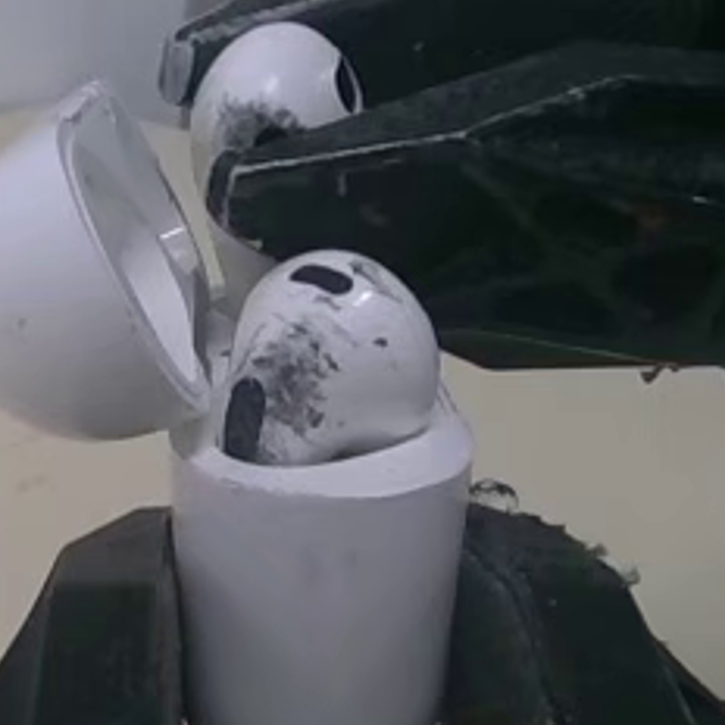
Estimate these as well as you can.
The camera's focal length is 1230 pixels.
Question: Width of the small white plastic earbud @ <335, 370> please. [centimetres]
Answer: 1.3

Question: Along the viewing direction, how far away is the lid in centimetres?
Answer: 7.4

